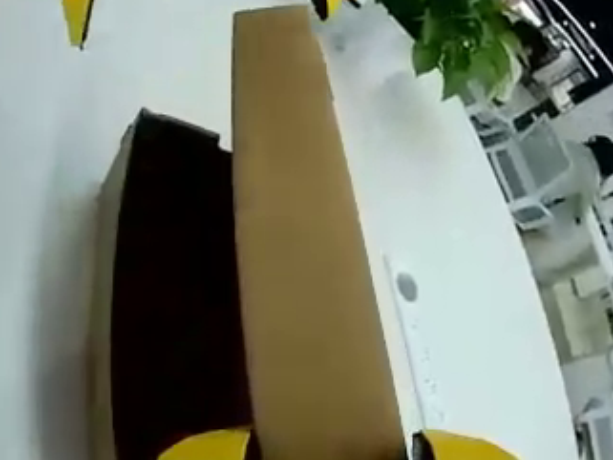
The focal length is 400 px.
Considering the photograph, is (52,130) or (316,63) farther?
(52,130)

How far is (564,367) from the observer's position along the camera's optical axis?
2446 millimetres

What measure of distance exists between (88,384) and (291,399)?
19.6 centimetres

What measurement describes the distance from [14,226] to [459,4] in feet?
2.181

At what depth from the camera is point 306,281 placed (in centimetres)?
11.5

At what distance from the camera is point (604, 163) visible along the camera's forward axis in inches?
89.77

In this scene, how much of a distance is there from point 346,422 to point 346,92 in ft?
2.026

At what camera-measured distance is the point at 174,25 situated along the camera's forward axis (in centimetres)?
44.0

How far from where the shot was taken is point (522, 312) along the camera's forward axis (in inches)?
29.50

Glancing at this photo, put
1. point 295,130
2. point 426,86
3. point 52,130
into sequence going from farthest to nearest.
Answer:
1. point 426,86
2. point 52,130
3. point 295,130

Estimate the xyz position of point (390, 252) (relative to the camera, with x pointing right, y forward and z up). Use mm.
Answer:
(108, 511, -29)

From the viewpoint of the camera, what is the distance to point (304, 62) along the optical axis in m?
0.166

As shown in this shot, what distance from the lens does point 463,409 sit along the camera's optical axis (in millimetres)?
468

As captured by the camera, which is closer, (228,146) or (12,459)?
(12,459)

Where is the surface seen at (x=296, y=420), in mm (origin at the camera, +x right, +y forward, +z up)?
(-3, 95, -49)

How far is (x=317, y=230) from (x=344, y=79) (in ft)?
1.978

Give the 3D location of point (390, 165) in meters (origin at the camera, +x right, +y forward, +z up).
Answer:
(0.132, 0.624, 0.104)

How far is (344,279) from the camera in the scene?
11.5 centimetres

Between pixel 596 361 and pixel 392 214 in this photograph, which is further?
pixel 596 361

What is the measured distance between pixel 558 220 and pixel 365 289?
3.144m

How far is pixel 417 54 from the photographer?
0.609 meters

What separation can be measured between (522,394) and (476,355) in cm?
17.4

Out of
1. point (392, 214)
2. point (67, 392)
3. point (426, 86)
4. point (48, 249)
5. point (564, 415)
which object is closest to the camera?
point (67, 392)
